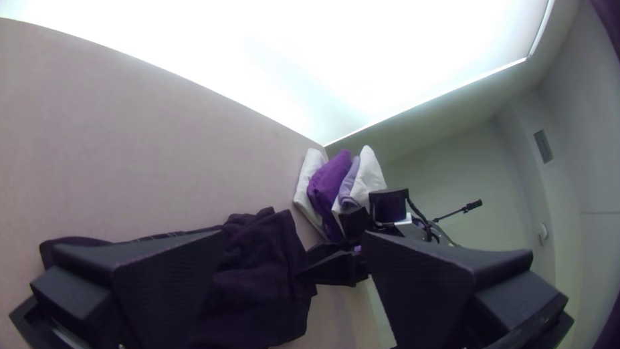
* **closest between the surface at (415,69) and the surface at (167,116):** surface at (167,116)
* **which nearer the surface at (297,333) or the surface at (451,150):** surface at (297,333)
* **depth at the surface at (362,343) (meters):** 0.521
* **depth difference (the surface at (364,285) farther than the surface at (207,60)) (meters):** 0.243
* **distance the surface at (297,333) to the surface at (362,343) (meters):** 0.376
